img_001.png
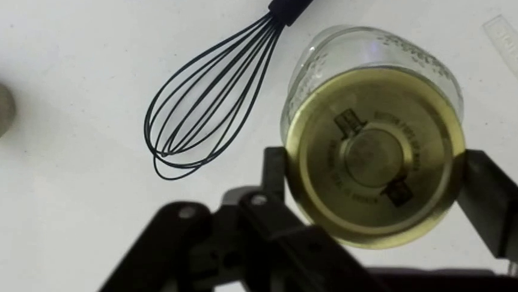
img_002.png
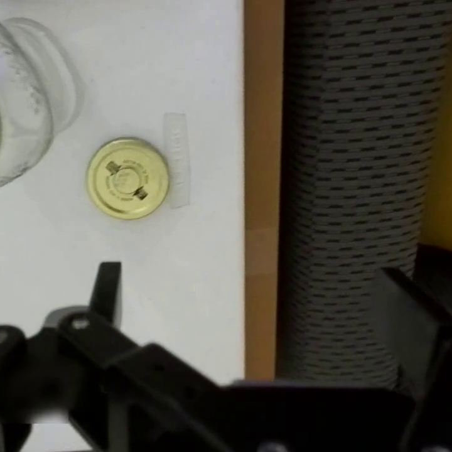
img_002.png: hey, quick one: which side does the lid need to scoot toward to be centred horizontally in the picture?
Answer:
right
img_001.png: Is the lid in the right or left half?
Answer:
right
